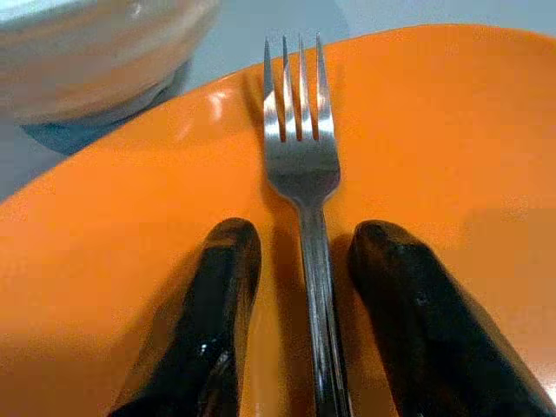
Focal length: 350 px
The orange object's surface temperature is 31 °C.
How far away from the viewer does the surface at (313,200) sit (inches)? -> 4.2 in.
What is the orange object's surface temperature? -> Its surface temperature is 31 °C.
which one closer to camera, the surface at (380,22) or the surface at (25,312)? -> The surface at (25,312).
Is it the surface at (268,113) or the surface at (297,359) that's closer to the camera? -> The surface at (297,359).
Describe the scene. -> A silver fork lies on a large, glossy orange plate, with its tines pointing away from the camera. Two dark gripper fingers are positioned on either side of its handle. Part of a pale, rounded container is visible at the upper left, on a grayish surface.
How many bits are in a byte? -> Eight bits
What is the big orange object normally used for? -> Serving or holding food
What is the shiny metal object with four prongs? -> A fork
